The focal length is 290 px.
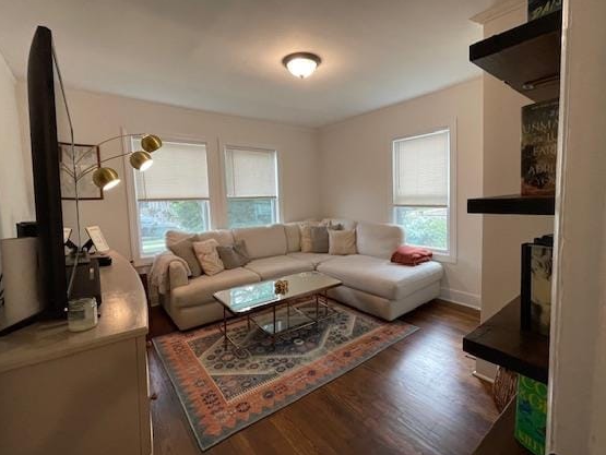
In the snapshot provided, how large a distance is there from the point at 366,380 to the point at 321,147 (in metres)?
3.83

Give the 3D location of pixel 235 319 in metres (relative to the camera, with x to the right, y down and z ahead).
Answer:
(-0.71, 0.96, 3.14)

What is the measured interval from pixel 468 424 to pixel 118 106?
4230 mm

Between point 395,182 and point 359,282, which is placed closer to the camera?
point 359,282

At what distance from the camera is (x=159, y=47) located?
2.21 metres

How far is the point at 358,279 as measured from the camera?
321 centimetres

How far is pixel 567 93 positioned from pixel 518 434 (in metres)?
0.85

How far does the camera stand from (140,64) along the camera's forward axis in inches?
98.1

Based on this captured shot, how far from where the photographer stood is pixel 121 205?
340 centimetres

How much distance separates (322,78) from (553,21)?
2.59 metres

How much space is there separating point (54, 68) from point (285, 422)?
1999 mm

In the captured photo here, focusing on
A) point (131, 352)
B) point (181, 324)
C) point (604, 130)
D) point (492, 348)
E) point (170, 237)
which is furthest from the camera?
point (170, 237)

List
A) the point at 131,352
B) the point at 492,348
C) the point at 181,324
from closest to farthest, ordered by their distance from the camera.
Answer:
the point at 492,348, the point at 131,352, the point at 181,324

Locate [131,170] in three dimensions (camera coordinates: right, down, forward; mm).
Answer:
(-1975, -661, 3428)

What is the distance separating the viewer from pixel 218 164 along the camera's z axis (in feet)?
13.2

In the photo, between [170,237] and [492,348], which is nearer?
[492,348]

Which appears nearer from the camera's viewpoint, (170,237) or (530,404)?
(530,404)

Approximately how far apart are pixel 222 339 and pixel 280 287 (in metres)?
0.70

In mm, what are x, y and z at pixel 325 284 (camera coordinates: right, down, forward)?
(229, 553, 2897)

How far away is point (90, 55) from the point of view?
2.32 meters

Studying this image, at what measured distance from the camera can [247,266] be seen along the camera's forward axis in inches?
142

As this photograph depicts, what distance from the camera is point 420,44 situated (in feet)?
7.29

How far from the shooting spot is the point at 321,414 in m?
1.81
